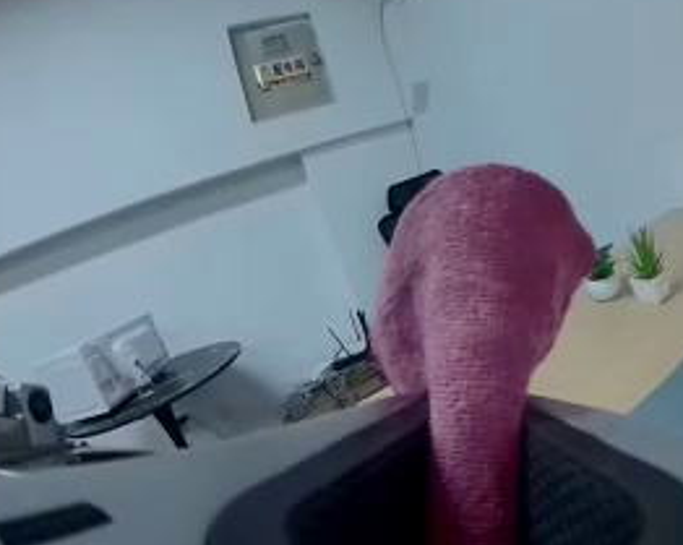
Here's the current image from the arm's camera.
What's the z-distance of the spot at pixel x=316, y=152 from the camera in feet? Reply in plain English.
About 7.3 ft.

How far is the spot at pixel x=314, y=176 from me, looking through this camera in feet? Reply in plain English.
Around 7.3 ft.

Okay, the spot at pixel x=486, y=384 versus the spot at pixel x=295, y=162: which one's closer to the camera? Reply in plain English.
The spot at pixel x=486, y=384 is the nearer one.

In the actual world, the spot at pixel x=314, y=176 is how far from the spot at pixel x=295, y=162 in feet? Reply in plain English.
It comes to 0.4 ft.

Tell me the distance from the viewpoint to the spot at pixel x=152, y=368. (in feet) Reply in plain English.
Close to 5.5 ft.

